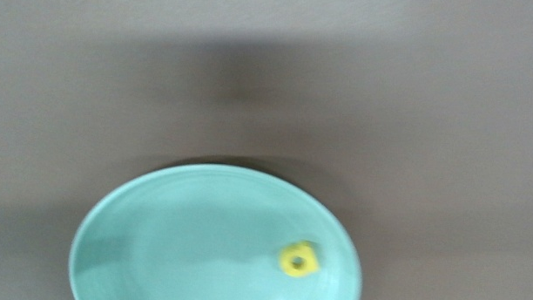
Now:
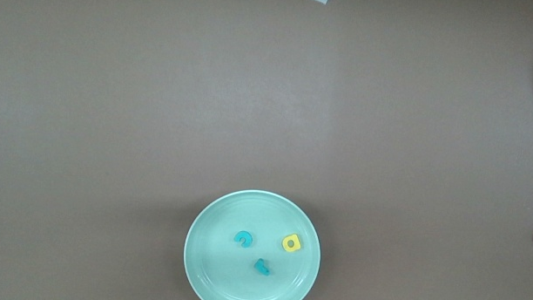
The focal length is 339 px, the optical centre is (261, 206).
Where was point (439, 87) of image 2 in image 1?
out of view
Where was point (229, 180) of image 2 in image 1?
[152, 127]
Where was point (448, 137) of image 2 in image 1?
out of view
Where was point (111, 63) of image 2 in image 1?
out of view
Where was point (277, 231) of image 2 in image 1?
[269, 236]
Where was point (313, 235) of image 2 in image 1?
[349, 252]
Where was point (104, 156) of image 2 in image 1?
out of view
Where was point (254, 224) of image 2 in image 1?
[219, 223]
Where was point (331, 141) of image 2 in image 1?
[416, 20]
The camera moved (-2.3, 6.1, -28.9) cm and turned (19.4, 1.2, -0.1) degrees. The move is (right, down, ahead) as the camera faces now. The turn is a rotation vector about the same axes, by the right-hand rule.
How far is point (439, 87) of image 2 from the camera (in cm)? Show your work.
In image 1: out of view, so can't triangulate
Estimated depth ≈ 48.3 cm
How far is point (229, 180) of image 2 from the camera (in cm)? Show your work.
In image 1: (152, 127)
Lens distortion: small
Corrected for the turn = (152, 127) rotated by (-19.4, -1.2, 0.1) degrees = (146, 243)
Disparity in x = 146 - 229 = -83 px
Pixels from centre = 146 - 261 = -115 px
Depth = (focal length × move right - pixels from centre × move ahead) / disparity = (339 × (-2.3) - (-115) × (-28.9)) / (-83) = (-779.7 - 3323.5) / (-83) = -4103.2 / (-83) = 49.4 cm
